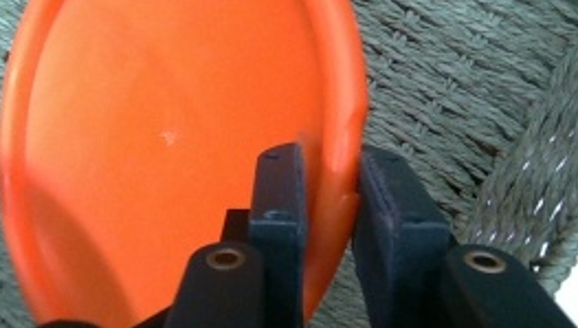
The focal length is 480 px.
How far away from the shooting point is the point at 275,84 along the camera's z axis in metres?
0.11

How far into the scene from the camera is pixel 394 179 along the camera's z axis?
83 mm

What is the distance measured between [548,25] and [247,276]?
0.18 m

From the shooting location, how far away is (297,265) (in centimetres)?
7.3

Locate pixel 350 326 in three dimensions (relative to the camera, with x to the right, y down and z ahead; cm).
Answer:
(2.3, 6.0, 17.9)

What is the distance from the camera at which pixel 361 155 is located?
93mm

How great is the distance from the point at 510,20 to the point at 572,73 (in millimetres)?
32

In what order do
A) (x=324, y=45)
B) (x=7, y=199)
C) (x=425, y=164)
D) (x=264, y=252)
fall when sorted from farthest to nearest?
(x=425, y=164) → (x=7, y=199) → (x=324, y=45) → (x=264, y=252)

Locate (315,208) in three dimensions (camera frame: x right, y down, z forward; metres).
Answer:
(0.005, 0.008, 0.092)

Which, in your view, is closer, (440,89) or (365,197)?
(365,197)

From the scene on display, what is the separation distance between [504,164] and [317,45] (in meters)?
0.11

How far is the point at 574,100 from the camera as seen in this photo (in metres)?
0.16

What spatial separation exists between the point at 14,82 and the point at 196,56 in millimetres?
71

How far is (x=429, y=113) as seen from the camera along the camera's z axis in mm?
185

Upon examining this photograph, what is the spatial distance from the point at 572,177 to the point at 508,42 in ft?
0.24

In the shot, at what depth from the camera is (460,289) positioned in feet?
0.20

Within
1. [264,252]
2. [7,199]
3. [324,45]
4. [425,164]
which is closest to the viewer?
[264,252]

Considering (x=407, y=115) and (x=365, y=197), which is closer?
(x=365, y=197)

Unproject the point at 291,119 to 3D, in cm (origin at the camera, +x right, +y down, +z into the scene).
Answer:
(0.0, -1.0, 10.4)

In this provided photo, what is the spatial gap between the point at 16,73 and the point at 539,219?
0.17 meters

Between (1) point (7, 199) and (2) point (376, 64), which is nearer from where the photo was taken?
(1) point (7, 199)

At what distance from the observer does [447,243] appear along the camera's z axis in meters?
0.07

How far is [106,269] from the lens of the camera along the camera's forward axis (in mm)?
154
